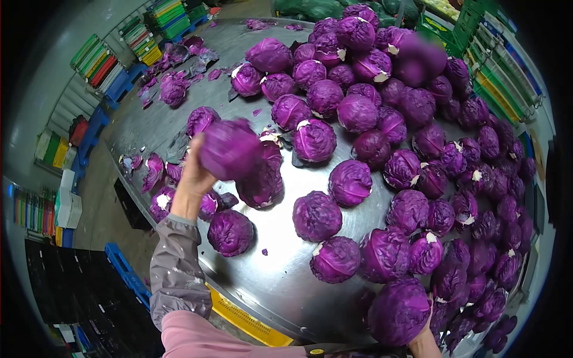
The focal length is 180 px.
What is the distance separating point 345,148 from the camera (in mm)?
487

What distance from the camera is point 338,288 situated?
380 mm

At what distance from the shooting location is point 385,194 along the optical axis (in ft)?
1.45

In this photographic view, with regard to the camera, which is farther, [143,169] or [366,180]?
[143,169]

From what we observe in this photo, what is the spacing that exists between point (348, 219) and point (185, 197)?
0.38 metres

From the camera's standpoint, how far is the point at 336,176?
39.3 cm

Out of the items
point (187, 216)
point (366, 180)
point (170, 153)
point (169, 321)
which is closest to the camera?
point (169, 321)

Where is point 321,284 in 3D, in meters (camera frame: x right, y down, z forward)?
(0.101, 0.248, 0.391)

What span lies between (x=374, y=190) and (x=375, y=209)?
53 mm

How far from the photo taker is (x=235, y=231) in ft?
1.20

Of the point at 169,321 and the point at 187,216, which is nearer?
the point at 169,321

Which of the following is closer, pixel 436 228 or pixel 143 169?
pixel 436 228

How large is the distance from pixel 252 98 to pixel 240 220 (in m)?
0.42

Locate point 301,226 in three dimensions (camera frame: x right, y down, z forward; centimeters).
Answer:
(4.1, 8.6, 36.0)

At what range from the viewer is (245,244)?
37.7 cm

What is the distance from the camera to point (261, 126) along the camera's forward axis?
537 mm

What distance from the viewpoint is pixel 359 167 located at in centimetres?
37.7

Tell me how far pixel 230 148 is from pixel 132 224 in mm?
1779

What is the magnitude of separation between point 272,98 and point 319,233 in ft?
1.30

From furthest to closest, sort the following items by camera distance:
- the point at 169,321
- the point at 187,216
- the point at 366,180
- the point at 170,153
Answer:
1. the point at 170,153
2. the point at 366,180
3. the point at 187,216
4. the point at 169,321

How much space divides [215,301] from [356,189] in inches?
39.72

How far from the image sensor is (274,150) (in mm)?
467

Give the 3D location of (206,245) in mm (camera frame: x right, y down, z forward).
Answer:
(-209, 175, 464)
